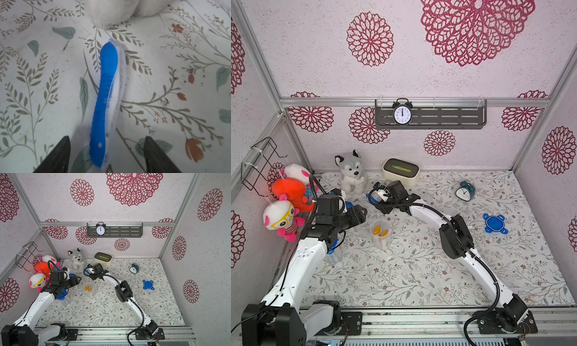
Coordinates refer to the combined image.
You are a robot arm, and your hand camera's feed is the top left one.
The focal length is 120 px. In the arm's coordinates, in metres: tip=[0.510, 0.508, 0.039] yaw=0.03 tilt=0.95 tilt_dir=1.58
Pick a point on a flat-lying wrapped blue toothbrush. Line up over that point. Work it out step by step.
Flat-lying wrapped blue toothbrush: at (105, 91)
Going straight down, the gripper lands at: (107, 143)
Error right in the image ≈ -0.003 m
Error up in the image ≈ 0.036 m
Image right, in the arm's axes = (cos(yaw), sin(yaw)) = (cos(0.03), sin(0.03)) = (1.000, 0.030)
Image up, in the arm's axes = (-sin(yaw), cos(yaw)) = (-0.030, 1.000)
Move = error right × image right + error up × image up = -0.003 × (1.000, 0.030) + 0.036 × (-0.030, 1.000) = (-0.004, 0.036) m
Target = tip + move = (0.510, 0.508) + (-0.004, 0.036) = (0.506, 0.544) m
Length of the move = √((-0.004)² + 0.036²) = 0.036 m
Lined up already (within 0.02 m)? 0.036 ≥ 0.02, so no
